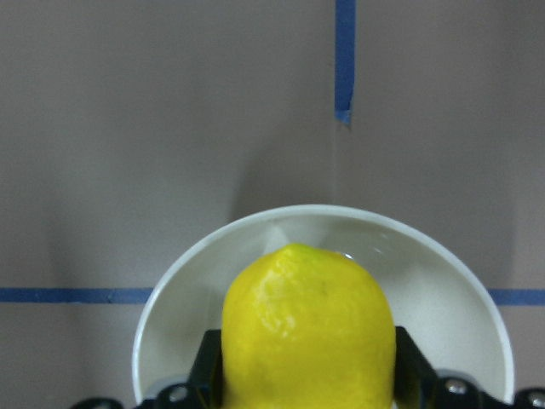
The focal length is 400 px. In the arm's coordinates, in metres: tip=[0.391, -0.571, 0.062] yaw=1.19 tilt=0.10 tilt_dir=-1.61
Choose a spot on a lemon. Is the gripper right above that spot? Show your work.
Lemon: pixel (309, 330)
Where the gripper would land: (303, 347)
Offset right in the picture ≈ 0.003 m
Offset up in the picture ≈ 0.019 m
Picture right, in the arm's axes = (cos(yaw), sin(yaw)) = (cos(1.19), sin(1.19)) = (0.372, 0.928)
Picture up, in the arm's axes = (-sin(yaw), cos(yaw)) = (-0.928, 0.372)
Move = offset right × picture right + offset up × picture up = 0.003 × (0.372, 0.928) + 0.019 × (-0.928, 0.372) = (-0.017, 0.010) m
New position = tip + move = (0.391, -0.571) + (-0.017, 0.010) = (0.374, -0.561) m
Length of the move = √((-0.017)² + 0.010²) = 0.01972 m
Lined up (within 0.02 m)? 0.01972 < 0.02, so yes
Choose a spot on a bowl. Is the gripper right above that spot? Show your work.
Bowl: pixel (438, 298)
Where the gripper would land: (303, 347)
Offset right in the picture ≈ 0.065 m
Offset up in the picture ≈ 0.004 m
Picture right, in the arm's axes = (cos(yaw), sin(yaw)) = (cos(1.19), sin(1.19)) = (0.372, 0.928)
Picture up, in the arm's axes = (-sin(yaw), cos(yaw)) = (-0.928, 0.372)
Move = offset right × picture right + offset up × picture up = 0.065 × (0.372, 0.928) + 0.004 × (-0.928, 0.372) = (0.020, 0.062) m
New position = tip + move = (0.391, -0.571) + (0.020, 0.062) = (0.411, -0.509) m
Length of the move = √(0.020² + 0.062²) = 0.065 m
Lined up (within 0.02 m)? 0.065 ≥ 0.02, so no
